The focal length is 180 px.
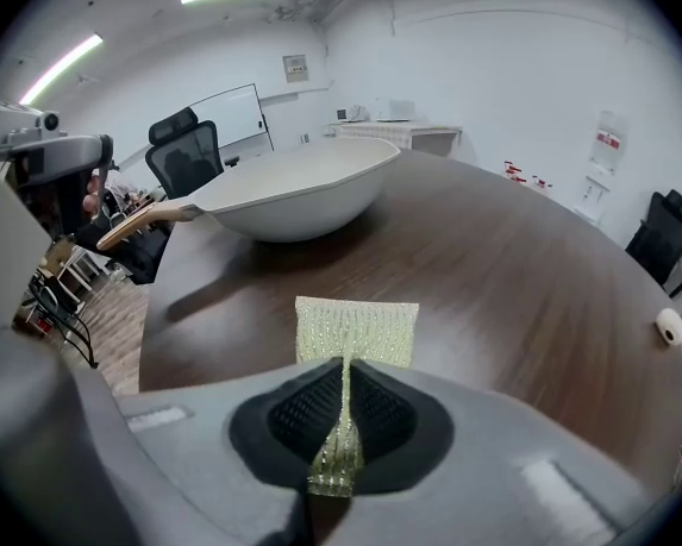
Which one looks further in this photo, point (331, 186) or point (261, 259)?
point (261, 259)

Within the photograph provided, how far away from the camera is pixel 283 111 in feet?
9.16

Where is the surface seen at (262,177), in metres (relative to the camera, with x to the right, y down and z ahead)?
(-0.154, -0.186, 0.314)

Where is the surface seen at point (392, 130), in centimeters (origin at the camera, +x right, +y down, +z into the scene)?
(46.4, -129.9, 135.7)

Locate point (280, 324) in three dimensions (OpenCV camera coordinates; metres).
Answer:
(-0.057, 0.048, 0.162)

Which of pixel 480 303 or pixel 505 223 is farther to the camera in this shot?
pixel 505 223

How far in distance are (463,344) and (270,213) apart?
211 millimetres

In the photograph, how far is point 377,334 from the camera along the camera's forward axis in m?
0.12

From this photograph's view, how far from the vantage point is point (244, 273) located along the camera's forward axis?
0.713ft

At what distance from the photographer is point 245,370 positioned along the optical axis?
0.13m

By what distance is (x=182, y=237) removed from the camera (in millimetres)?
338

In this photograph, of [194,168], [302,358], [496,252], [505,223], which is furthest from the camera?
[194,168]

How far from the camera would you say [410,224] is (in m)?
0.25

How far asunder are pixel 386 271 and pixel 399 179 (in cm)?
28.5

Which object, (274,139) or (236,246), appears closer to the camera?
(236,246)

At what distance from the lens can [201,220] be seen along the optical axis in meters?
0.38

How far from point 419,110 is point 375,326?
3.03 metres

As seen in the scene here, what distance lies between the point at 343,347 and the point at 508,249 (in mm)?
251

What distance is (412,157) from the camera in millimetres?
481

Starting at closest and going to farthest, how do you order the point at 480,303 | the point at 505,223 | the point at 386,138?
the point at 480,303 < the point at 505,223 < the point at 386,138

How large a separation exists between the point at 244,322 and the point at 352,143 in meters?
0.36

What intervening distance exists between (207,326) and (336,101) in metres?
4.64

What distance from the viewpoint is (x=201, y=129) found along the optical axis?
828 mm
